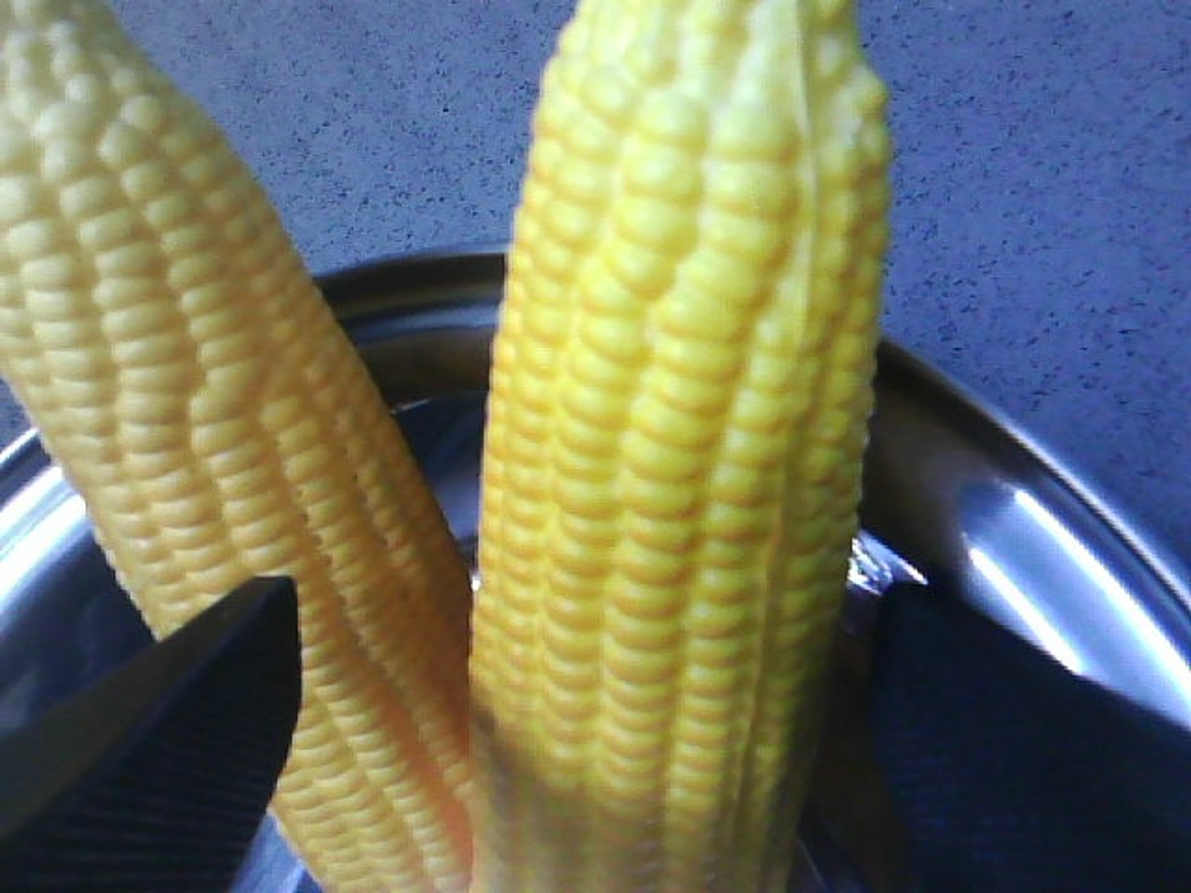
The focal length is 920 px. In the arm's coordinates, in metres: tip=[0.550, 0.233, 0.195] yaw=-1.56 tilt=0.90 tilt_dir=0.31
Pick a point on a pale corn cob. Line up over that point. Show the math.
Pale corn cob: at (680, 400)
Where the gripper would land: (598, 645)
Gap right in the image ≈ 0.020 m
Gap up in the image ≈ 0.016 m
Image right, in the arm's axes = (cos(yaw), sin(yaw)) = (cos(-1.56), sin(-1.56)) = (0.011, -1.000)
Image up, in the arm's axes = (-sin(yaw), cos(yaw)) = (1.000, 0.011)
Move = gap right × image right + gap up × image up = 0.020 × (0.011, -1.000) + 0.016 × (1.000, 0.011) = (0.016, -0.020) m
New position = tip + move = (0.550, 0.233) + (0.016, -0.020) = (0.566, 0.213) m
Length of the move = √(0.016² + (-0.020)²) = 0.026 m
Lined up to begin with (within 0.02 m)? 0.026 ≥ 0.02, so no
